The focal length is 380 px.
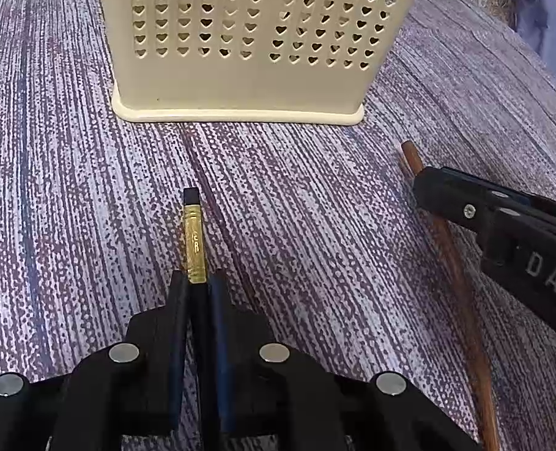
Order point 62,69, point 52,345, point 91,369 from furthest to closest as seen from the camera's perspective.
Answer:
point 62,69
point 52,345
point 91,369

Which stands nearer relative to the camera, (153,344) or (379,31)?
(153,344)

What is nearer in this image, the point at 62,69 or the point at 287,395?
the point at 287,395

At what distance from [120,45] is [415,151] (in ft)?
0.51

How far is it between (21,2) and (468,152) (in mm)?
337

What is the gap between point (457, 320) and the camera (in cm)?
14.8

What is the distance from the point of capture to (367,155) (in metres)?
0.18

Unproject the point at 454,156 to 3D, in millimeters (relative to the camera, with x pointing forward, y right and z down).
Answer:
(202, 106, -37)

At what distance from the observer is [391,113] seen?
0.21 m

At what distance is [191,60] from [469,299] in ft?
0.53

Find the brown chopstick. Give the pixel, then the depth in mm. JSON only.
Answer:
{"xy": [459, 283], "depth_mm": 157}

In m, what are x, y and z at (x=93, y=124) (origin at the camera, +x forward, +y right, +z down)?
(0.157, -0.086, -0.047)

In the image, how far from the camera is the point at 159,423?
66 millimetres

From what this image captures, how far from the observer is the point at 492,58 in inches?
11.84

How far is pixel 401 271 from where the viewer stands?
154 millimetres

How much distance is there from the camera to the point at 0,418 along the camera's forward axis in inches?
1.94

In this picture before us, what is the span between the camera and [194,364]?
11.6 cm

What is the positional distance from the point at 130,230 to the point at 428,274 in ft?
0.41
